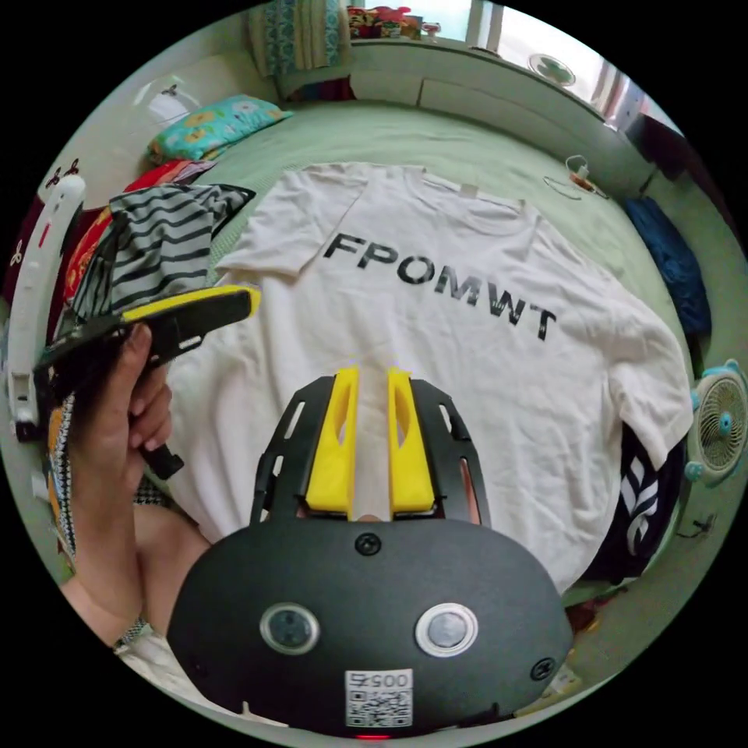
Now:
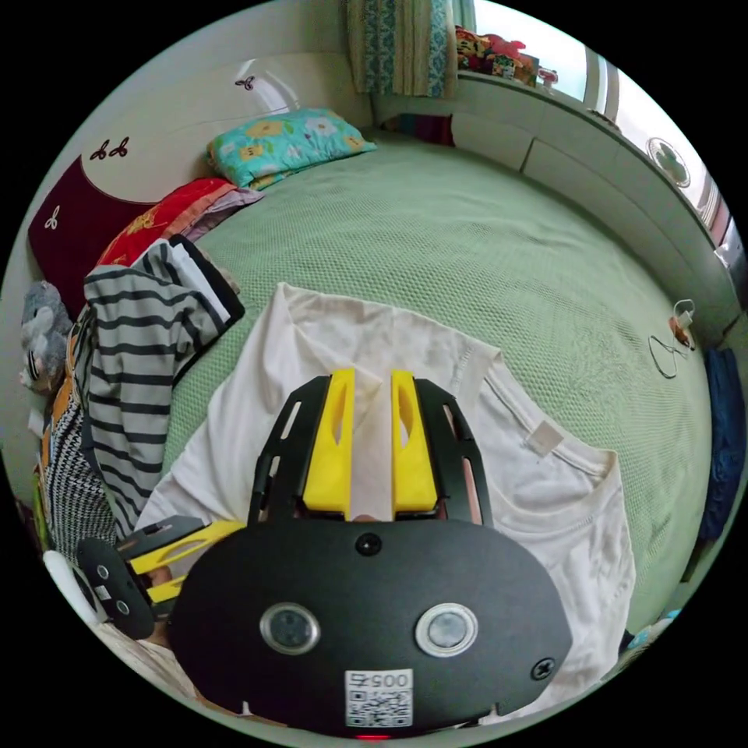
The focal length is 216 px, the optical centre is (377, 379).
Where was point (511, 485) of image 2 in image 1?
[462, 208]
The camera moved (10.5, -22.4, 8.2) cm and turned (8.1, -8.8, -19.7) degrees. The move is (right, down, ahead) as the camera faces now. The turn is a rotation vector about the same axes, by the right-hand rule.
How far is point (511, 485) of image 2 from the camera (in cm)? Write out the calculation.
Same point in image 1: (462, 208)
Lens distortion: too large to triangulate
Estimated depth: about 14.3 cm
